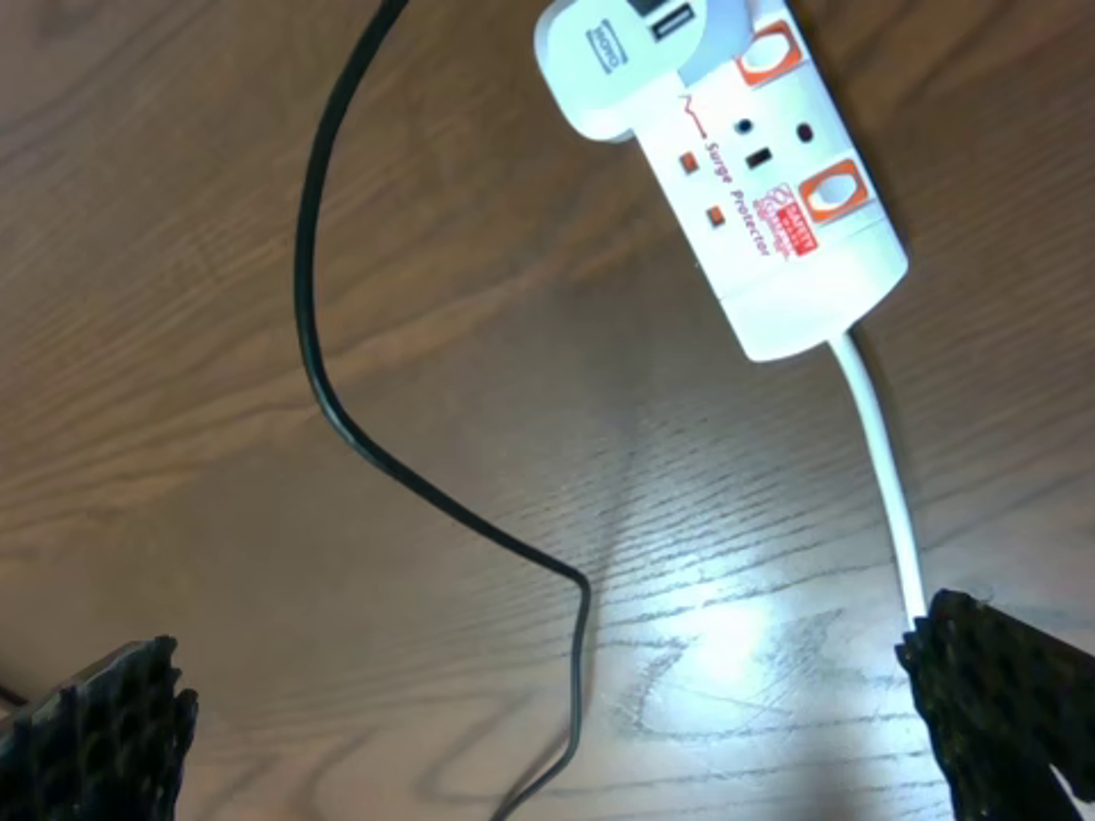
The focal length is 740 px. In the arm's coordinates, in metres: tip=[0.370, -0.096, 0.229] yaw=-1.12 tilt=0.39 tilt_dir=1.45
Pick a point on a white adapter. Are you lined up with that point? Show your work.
White adapter: at (685, 71)
Spot straight below the gripper: (704, 374)
Offset right in the picture ~ -0.006 m
Offset up in the picture ~ 0.109 m
Picture right, in the arm's axes = (cos(yaw), sin(yaw)) = (cos(-1.12), sin(-1.12)) = (0.436, -0.900)
Picture up, in the arm's axes = (-sin(yaw), cos(yaw)) = (0.900, 0.436)
Move = offset right * picture right + offset up * picture up = -0.006 * (0.436, -0.900) + 0.109 * (0.900, 0.436) = (0.095, 0.053) m
New position = tip + move = (0.370, -0.096) + (0.095, 0.053) = (0.465, -0.043) m
Length of the move = sqrt(0.095**2 + 0.053**2) = 0.109 m
Lined up (within 0.02 m)? 0.109 >= 0.02, so no
